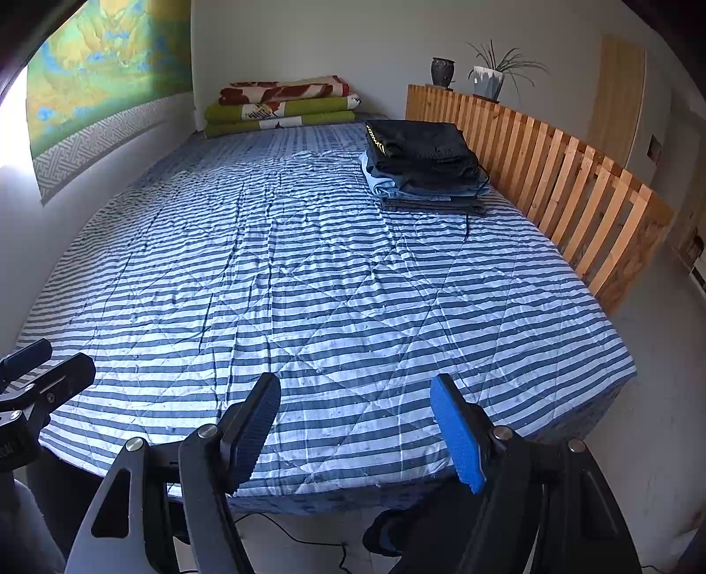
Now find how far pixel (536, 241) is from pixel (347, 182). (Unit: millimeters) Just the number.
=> 494
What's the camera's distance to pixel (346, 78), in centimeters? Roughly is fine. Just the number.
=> 140
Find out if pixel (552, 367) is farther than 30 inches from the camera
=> no
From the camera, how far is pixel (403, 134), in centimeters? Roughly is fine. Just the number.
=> 54
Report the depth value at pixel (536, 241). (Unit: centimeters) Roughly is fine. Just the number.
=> 52
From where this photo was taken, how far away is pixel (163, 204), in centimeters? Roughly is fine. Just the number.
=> 62
